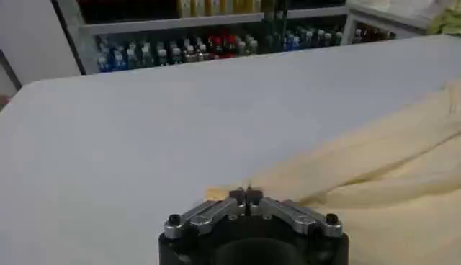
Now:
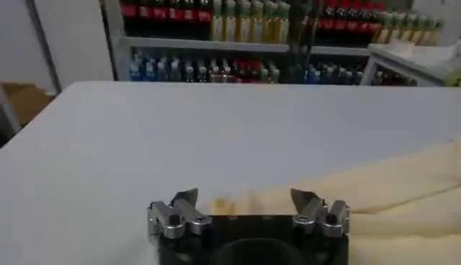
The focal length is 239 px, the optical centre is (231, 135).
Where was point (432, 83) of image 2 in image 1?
[414, 34]
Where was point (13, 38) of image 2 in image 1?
out of view
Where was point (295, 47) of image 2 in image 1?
[270, 14]
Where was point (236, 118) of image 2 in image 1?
[220, 99]
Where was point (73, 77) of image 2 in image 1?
[35, 76]
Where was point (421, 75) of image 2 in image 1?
[401, 26]
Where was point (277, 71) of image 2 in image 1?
[255, 42]
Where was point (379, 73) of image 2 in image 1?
[359, 31]
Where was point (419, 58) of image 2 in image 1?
[398, 9]
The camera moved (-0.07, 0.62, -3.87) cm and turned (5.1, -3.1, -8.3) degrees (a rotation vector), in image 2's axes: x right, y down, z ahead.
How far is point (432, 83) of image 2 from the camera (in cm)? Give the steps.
Match in image 1: (414, 34)
Lens distortion: small
Corrected for the turn = (414, 34) rotated by (-5.1, 3.1, 8.3) degrees = (441, 83)
Disparity in x = 441 − 432 = 9 px, too small to triangulate
Depth by eye ≈ 94.5 cm
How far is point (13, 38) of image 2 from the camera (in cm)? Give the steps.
Match in image 1: out of view, so can't triangulate
Depth by eye ≈ 162.7 cm
